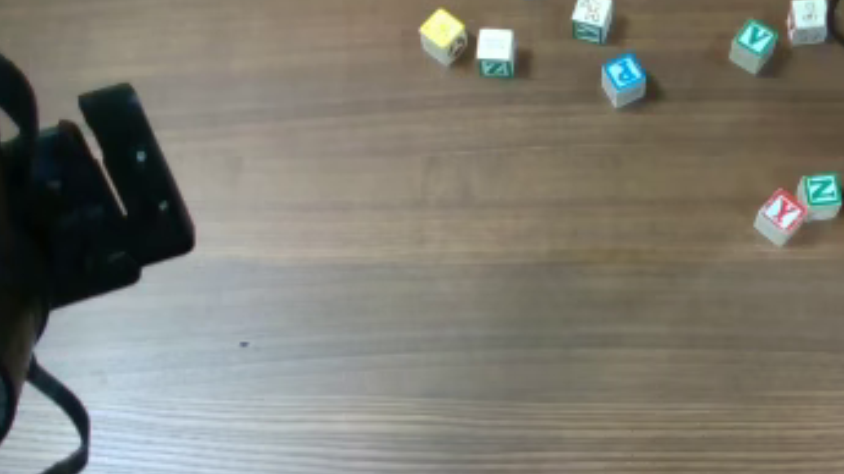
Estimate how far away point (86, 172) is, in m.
0.41
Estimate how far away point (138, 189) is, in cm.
43.4
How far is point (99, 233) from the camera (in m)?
0.42
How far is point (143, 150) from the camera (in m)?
0.43
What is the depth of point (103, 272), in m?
0.42
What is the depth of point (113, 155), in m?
0.43
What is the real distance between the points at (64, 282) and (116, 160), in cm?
5.0
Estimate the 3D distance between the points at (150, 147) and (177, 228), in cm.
3.4
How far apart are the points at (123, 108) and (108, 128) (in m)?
0.01
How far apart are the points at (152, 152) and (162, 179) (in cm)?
1.1
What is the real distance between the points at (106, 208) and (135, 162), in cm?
2.5
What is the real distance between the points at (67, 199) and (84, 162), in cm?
1.6
